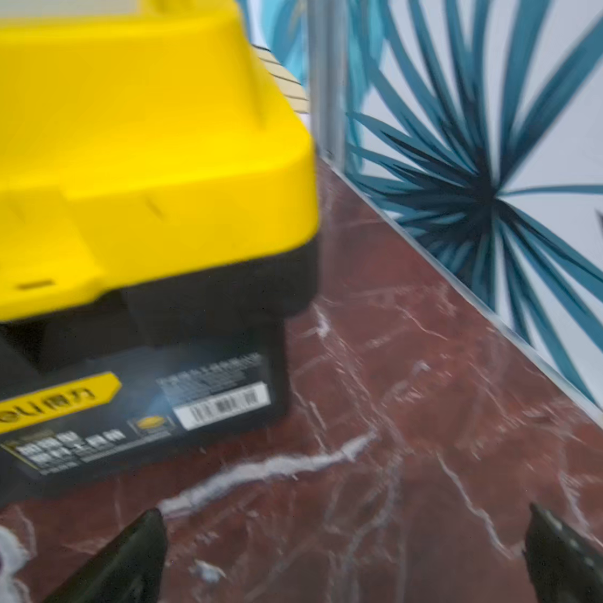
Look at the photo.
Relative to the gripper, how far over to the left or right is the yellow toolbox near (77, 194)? Approximately 61 millimetres left.
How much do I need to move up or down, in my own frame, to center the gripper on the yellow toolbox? Moving 74 millimetres up aligns it.
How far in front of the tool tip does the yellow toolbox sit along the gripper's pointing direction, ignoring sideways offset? Roughly 22 millimetres ahead of the tips.
